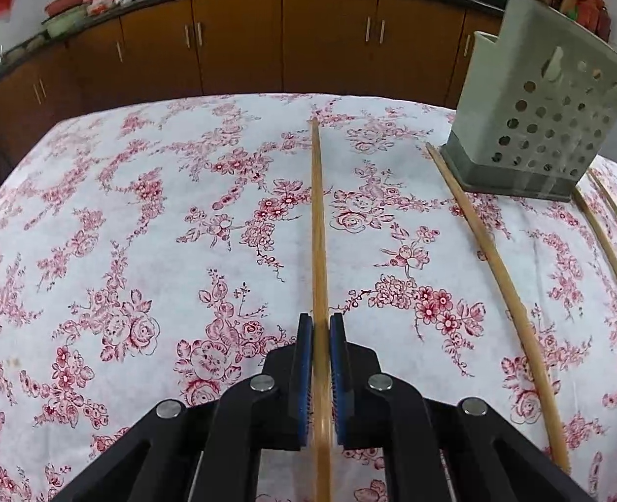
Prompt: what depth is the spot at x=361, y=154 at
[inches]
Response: About 8.5 in from the camera.

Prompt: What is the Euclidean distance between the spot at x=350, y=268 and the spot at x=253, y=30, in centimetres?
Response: Just about 127.9 cm.

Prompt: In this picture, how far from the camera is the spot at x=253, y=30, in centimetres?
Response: Maybe 100.5 cm.

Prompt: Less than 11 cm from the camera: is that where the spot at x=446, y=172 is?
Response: Nope

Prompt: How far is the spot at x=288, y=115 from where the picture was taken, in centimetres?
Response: That's 24.7 cm.

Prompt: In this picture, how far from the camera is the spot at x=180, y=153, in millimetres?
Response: Close to 217 mm.

